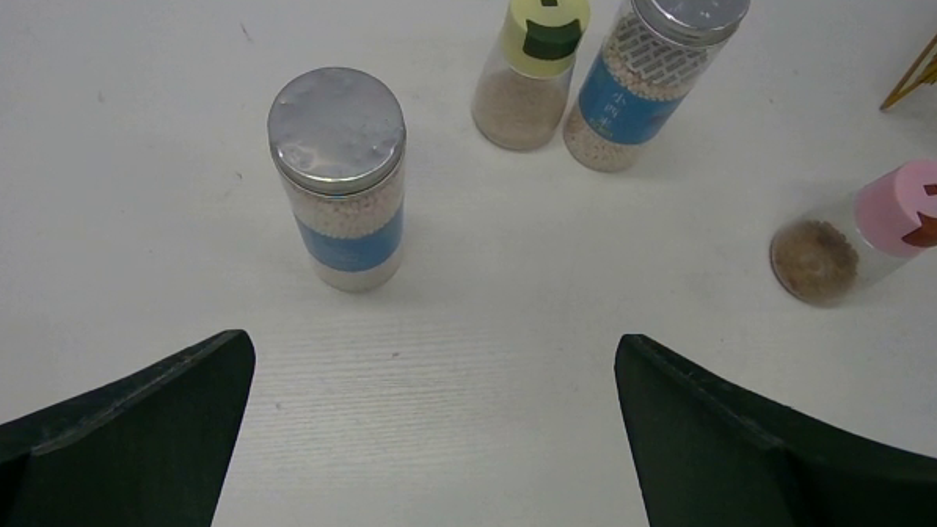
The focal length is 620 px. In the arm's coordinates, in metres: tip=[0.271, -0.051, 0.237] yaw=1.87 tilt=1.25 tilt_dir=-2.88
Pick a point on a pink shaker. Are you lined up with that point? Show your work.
Pink shaker: at (865, 234)
Going straight down, the gripper lands at: (404, 441)
Gap right in the image ≈ 0.254 m
Gap up in the image ≈ 0.110 m
Image right, in the arm's axes = (cos(yaw), sin(yaw)) = (cos(1.87), sin(1.87)) = (-0.295, 0.956)
Image up, in the arm's axes = (-sin(yaw), cos(yaw)) = (-0.956, -0.295)
Move = gap right × image right + gap up × image up = 0.254 × (-0.295, 0.956) + 0.110 × (-0.956, -0.295) = (-0.180, 0.210) m
Target = tip + move = (0.271, -0.051) + (-0.180, 0.210) = (0.091, 0.159) m
Distance to move = √((-0.180)² + 0.210²) = 0.277 m
Lined up (within 0.02 m)? 0.277 ≥ 0.02, so no
